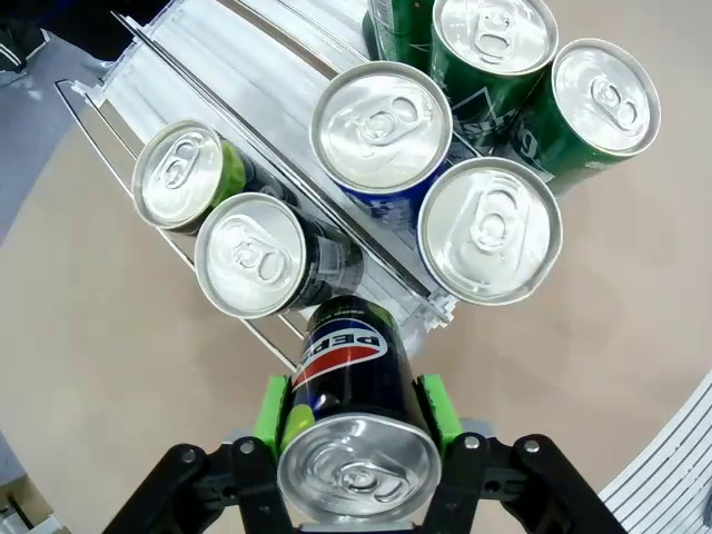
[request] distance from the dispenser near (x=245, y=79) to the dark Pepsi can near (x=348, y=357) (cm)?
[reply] 25.3
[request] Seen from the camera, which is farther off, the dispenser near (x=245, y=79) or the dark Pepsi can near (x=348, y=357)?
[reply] dispenser
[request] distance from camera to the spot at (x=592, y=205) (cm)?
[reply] 25.9
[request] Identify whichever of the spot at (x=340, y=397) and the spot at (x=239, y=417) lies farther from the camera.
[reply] spot at (x=239, y=417)
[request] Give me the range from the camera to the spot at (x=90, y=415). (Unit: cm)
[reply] 31.7
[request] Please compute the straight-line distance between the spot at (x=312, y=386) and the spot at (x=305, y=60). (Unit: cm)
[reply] 25.7
